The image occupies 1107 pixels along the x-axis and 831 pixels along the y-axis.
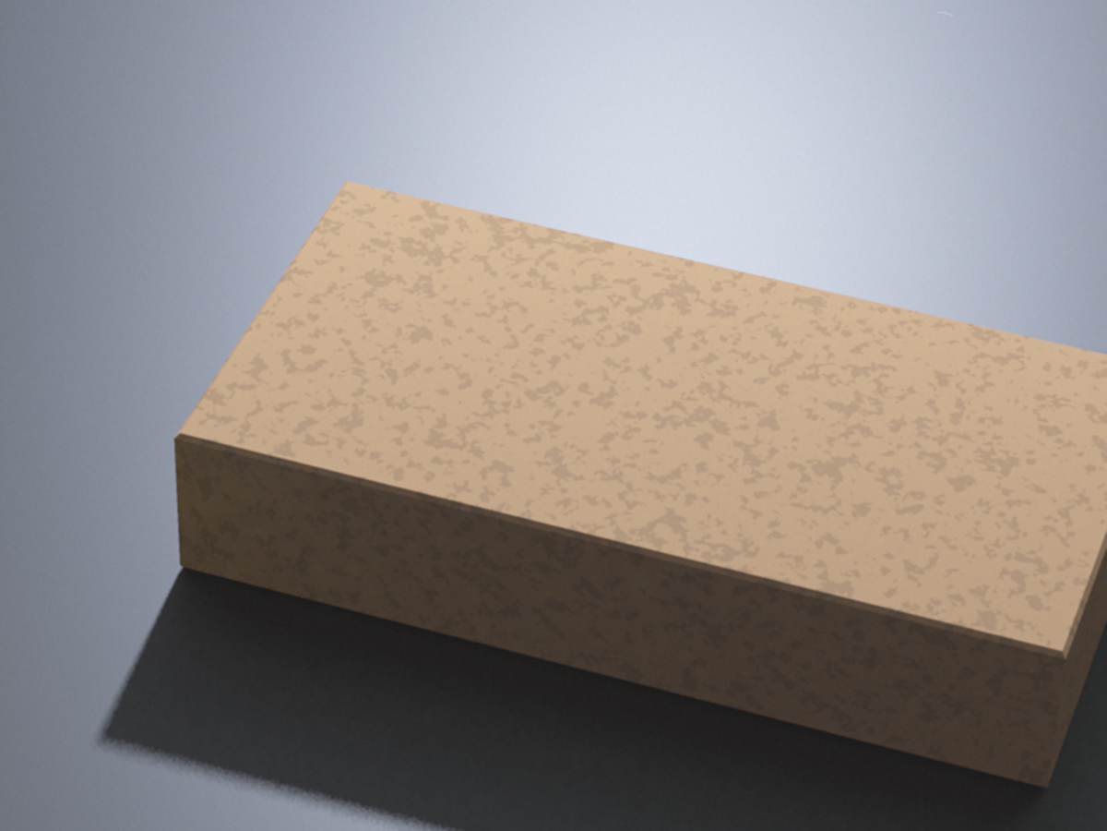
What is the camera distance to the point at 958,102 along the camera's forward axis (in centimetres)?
76.5

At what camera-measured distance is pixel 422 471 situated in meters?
0.630

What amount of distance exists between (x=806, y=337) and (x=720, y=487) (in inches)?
1.65

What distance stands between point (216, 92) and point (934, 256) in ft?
0.469

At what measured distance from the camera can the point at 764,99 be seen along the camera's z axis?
764 mm

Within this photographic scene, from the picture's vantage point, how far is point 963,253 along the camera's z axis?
0.727m

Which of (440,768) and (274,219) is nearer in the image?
(440,768)

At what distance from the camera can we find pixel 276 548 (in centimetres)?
64.4

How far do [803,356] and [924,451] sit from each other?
0.099 ft

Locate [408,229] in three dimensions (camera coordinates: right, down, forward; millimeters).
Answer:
(-25, -32, 680)

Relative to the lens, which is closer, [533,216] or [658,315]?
[658,315]

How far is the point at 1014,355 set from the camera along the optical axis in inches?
25.88

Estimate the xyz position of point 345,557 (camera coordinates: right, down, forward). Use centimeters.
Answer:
(-3.4, 2.3, 64.0)

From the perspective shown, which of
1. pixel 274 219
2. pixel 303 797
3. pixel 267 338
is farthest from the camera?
pixel 274 219

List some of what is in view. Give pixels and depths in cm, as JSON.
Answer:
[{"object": "box", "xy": [667, 477], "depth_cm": 63.1}]

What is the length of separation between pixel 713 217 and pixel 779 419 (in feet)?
0.323

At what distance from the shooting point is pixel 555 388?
0.648 m

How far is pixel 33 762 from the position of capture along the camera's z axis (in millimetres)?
619
